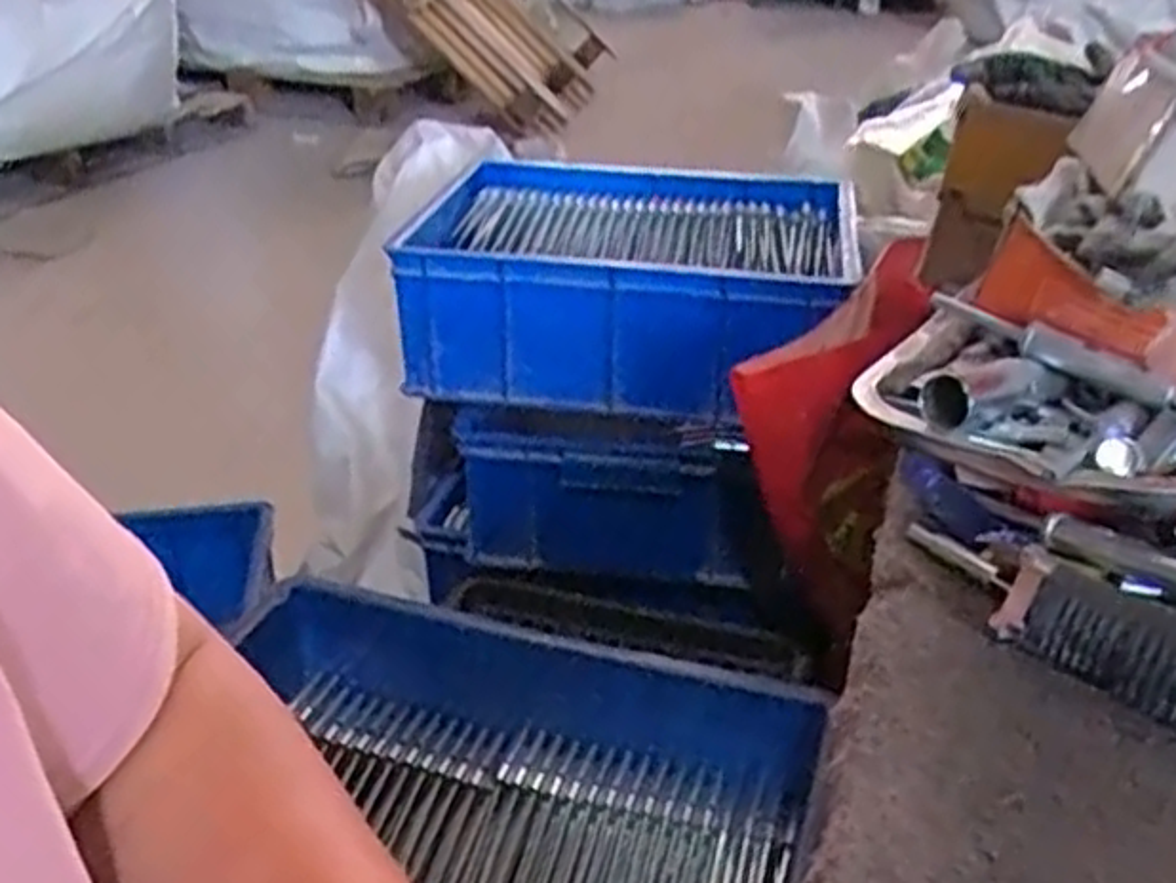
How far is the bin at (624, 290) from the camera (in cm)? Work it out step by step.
Edges: (386, 246), (858, 281)
Physical size ≈ 46.1 cm
Size in pixels = √((858 − 386)² + (281 − 246)²) = 473 px
Focal length ≈ 1110 px
Depth = focal length × physical size ÷ size in pixels = 1110 × 46.1 ÷ 473 = 108.2 cm
